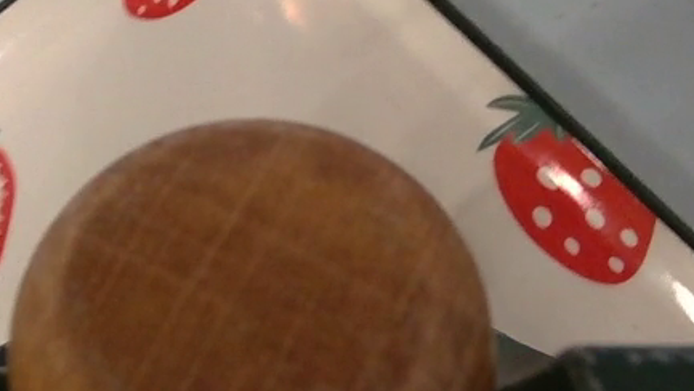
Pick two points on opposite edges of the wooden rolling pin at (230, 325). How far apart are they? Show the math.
Actual size ≈ 4.5 cm
Endpoints: (11, 327), (489, 324)
Size in pixels = √((489 − 11)² + (327 − 324)²) = 478 px
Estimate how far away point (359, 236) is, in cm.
6.6
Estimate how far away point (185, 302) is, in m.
0.061
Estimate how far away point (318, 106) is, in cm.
28.7
